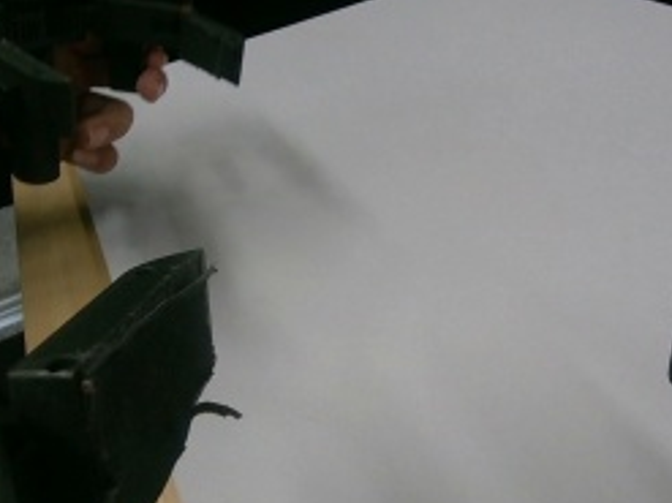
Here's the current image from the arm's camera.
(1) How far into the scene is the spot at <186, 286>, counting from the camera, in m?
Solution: Roughly 0.085 m
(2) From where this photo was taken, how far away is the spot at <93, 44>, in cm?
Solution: Roughly 31.2 cm
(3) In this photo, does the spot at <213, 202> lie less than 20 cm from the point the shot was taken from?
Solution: No
